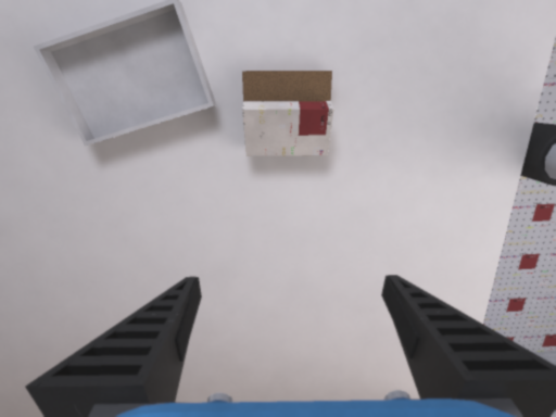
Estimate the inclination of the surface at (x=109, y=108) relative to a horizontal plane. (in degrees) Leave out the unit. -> 0
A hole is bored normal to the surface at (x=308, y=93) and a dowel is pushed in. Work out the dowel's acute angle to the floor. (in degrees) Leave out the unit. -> 90
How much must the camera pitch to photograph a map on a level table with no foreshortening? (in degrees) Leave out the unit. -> 21
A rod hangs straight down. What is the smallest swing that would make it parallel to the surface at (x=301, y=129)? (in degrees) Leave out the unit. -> 69
